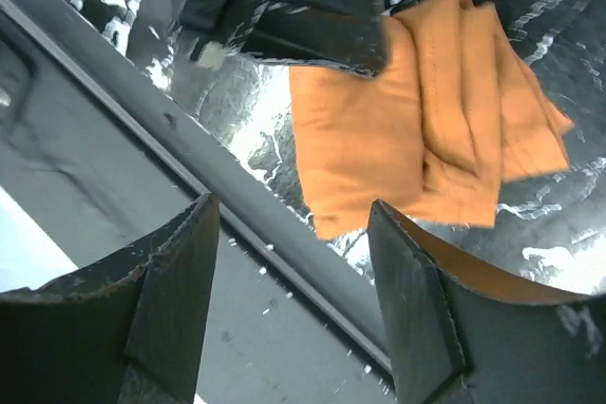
Fingertips to the brown cloth near (456, 121): how far? Answer in mm.

88

